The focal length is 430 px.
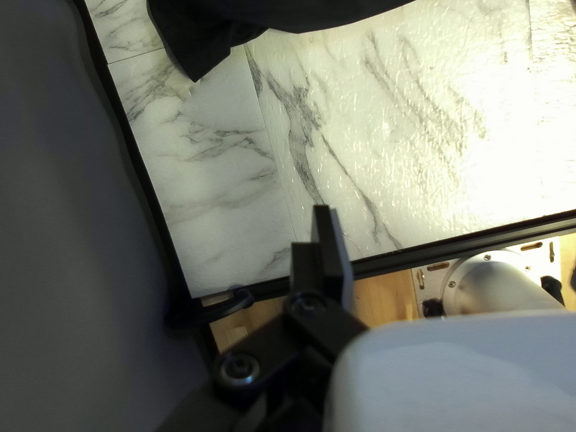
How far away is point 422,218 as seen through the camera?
1.819ft

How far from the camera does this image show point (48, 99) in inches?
15.98

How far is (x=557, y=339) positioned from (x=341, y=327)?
1.63 inches

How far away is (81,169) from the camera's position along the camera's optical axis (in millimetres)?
433

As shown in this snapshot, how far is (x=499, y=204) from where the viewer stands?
54.9 cm

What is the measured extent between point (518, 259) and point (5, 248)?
1.845 ft

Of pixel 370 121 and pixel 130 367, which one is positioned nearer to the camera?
pixel 130 367

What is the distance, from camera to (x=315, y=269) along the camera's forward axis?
0.415 feet

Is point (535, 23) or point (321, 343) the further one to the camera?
point (535, 23)

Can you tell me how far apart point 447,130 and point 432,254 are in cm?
15.6

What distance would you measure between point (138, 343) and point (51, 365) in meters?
0.139

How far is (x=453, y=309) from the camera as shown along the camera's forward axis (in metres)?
0.559

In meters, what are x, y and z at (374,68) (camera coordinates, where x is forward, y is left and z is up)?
(0.500, -0.097, 0.166)

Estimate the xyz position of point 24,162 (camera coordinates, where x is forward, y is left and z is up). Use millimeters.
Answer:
(358, 218, 44)

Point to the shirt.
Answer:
[274,15]

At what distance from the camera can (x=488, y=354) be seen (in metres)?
0.075

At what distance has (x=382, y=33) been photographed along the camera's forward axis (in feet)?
1.605
